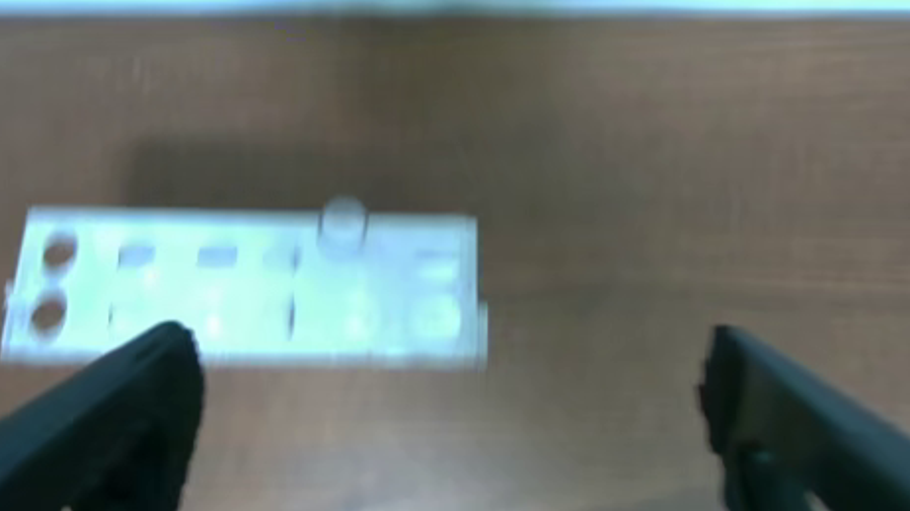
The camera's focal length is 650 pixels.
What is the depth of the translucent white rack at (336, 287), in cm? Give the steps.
Real size: about 17.6 cm
Opposite edges: (15, 279), (475, 284)
Apparent size = sqrt((475 - 15)^2 + (284 - 279)^2) = 460 px
Depth = focal length * real size / apparent size = 650 * 17.6 / 460 = 24.9 cm
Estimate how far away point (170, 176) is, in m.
0.350
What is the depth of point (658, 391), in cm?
32.3
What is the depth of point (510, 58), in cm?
37.7
